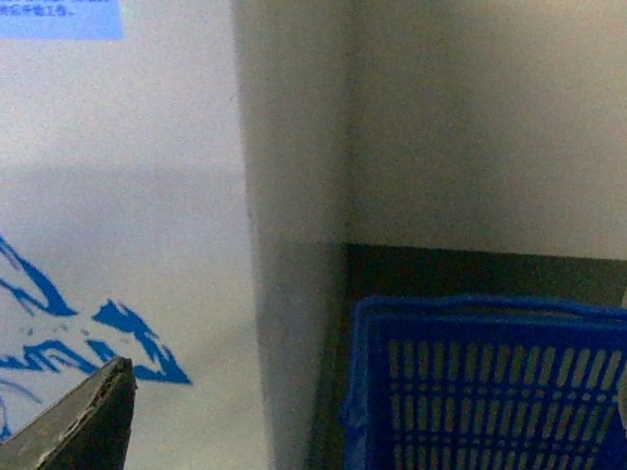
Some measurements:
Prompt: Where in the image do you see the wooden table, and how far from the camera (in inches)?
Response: not visible

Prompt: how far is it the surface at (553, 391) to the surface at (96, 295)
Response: about 20.2 in

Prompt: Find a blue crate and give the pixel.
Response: (502, 391)

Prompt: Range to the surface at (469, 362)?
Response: about 24.6 in

